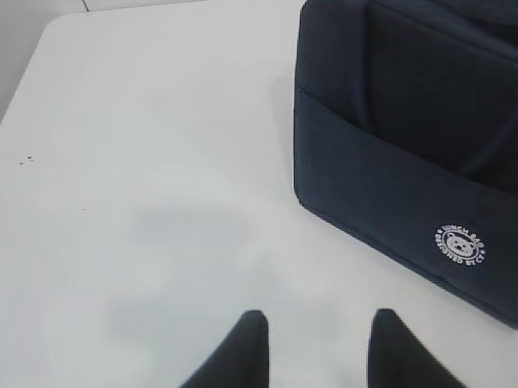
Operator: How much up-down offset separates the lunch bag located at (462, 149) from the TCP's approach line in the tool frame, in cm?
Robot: Up by 0.5 centimetres
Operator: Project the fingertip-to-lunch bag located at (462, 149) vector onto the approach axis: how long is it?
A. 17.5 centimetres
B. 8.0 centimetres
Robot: A
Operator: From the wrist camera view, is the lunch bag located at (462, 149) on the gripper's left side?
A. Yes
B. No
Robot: B
